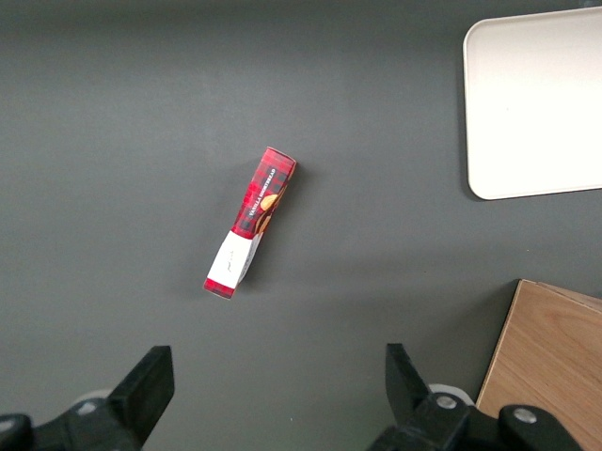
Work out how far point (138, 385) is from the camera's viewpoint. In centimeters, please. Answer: approximately 11.8 centimeters
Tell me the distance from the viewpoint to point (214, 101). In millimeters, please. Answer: approximately 553 millimeters
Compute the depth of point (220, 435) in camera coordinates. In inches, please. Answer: approximately 25.0 inches
